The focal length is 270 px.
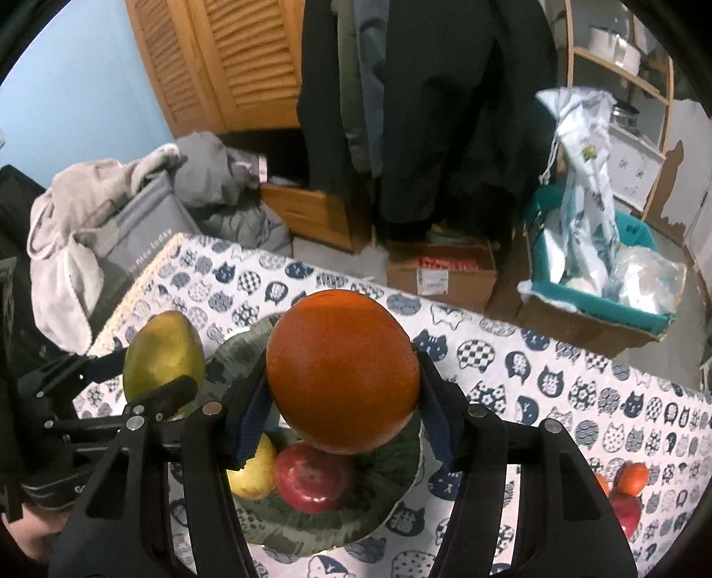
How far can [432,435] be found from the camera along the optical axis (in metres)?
0.078

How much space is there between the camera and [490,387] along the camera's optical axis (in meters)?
0.227

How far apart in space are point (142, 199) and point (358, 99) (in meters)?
0.425

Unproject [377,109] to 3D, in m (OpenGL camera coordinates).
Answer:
(0.053, 0.286, -0.372)

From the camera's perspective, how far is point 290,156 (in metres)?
0.866

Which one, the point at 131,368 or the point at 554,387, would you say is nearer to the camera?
the point at 131,368

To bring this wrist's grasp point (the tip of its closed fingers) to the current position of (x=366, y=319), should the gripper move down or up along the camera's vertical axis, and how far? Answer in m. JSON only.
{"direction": "up", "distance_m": 0.026}

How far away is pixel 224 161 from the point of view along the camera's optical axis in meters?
0.644

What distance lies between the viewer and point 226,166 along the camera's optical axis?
64.6cm

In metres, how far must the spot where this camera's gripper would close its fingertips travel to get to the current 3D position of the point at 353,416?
0.052

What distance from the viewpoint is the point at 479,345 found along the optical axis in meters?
0.255

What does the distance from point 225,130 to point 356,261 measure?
1.960ft

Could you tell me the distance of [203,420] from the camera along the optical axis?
67mm

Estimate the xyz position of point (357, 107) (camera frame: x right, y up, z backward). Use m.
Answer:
(0.022, 0.304, -0.393)

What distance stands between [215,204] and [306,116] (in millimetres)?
372

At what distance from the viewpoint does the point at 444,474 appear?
189 mm

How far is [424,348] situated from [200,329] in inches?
11.87

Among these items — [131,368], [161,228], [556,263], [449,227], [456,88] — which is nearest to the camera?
[131,368]

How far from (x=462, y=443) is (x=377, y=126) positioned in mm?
453

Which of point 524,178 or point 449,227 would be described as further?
point 449,227

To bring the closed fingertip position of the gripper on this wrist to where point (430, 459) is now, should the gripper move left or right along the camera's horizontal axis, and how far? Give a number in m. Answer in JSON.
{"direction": "right", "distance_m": 0.076}

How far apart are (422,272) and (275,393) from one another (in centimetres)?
56.9

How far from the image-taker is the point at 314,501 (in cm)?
16.5

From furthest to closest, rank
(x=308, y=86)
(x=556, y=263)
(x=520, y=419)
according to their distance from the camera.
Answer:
1. (x=308, y=86)
2. (x=556, y=263)
3. (x=520, y=419)

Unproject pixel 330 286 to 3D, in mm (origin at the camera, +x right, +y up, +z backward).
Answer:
(-17, 2, -340)

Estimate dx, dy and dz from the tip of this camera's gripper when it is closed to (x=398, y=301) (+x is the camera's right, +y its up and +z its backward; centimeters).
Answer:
(6.1, 2.1, -18.2)

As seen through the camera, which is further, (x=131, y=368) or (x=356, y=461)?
(x=356, y=461)
